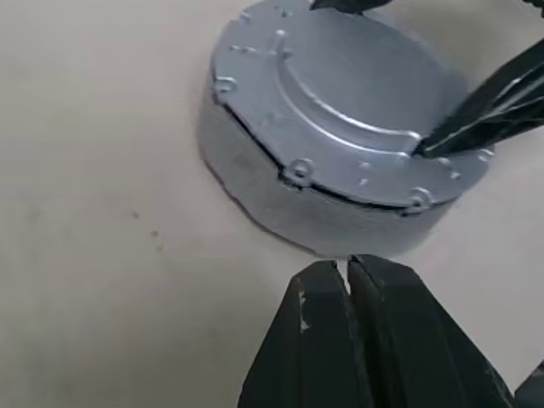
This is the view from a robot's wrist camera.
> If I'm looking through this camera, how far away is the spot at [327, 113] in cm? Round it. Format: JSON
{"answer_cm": 16}
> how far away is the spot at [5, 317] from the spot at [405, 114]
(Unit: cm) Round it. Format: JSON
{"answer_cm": 11}
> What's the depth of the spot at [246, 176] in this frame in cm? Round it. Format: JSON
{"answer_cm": 16}
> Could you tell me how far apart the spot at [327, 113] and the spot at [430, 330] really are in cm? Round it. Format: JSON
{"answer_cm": 9}
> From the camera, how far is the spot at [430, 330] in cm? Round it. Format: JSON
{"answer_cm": 7}
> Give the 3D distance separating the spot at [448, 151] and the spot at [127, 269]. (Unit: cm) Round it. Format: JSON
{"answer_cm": 9}
